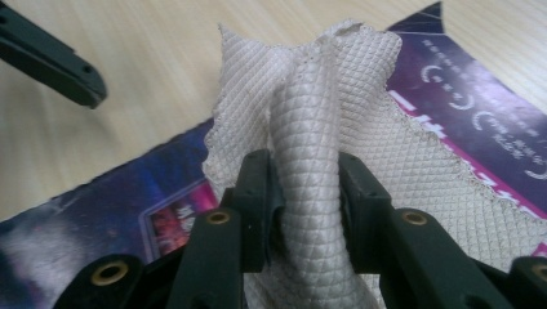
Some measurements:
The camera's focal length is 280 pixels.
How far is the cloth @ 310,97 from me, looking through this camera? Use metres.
The range from the camera to the cloth @ 310,97 is 0.076 meters.
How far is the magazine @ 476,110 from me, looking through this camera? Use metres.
The range from the camera to the magazine @ 476,110 is 0.138 meters.
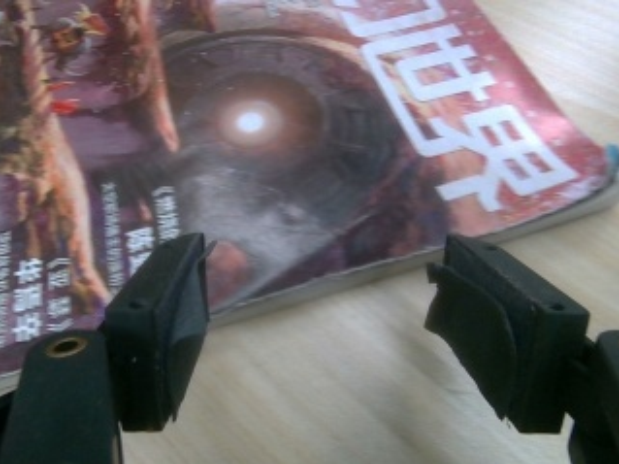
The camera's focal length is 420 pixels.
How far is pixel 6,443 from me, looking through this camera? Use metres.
The range from the camera to pixel 6,443 is 0.045 meters.
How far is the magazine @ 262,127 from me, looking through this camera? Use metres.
The range from the camera to the magazine @ 262,127 is 0.144 meters.
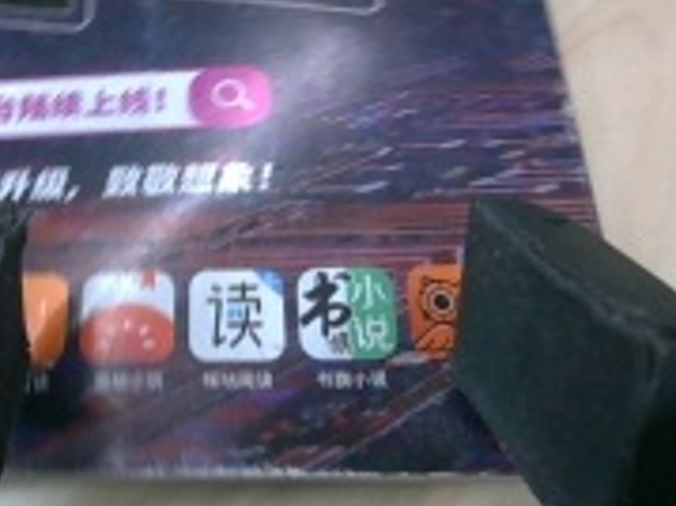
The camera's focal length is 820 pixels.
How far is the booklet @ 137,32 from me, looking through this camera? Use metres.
The range from the camera to the booklet @ 137,32 is 0.128 meters.
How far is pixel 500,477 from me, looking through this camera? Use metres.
The range from the camera to pixel 500,477 is 0.113 meters.
